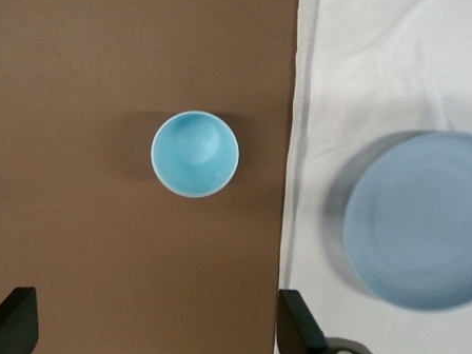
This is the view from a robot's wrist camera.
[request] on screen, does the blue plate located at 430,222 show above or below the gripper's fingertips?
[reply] Above.
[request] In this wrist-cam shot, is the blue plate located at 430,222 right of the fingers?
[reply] Yes.
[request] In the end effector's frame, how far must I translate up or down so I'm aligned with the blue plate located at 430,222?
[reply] Down 3.2 cm.
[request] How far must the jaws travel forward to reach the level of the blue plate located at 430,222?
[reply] 27.6 cm.
